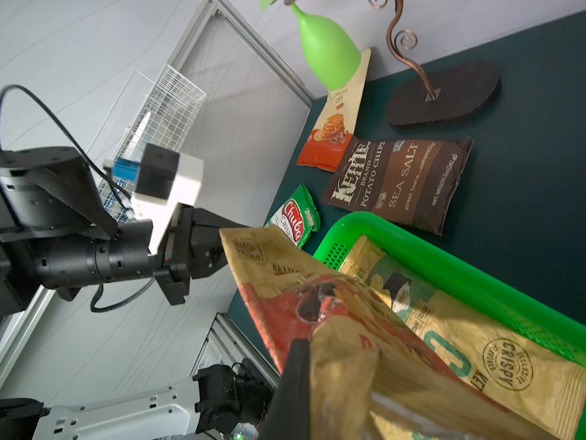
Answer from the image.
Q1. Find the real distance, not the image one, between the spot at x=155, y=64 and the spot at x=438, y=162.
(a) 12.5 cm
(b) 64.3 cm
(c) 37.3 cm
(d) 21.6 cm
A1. b

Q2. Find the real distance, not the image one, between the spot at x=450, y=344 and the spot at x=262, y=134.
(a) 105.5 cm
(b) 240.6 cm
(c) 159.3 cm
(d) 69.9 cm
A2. d

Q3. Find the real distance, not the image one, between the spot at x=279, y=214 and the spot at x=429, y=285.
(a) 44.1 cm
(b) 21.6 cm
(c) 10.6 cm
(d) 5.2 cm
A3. a

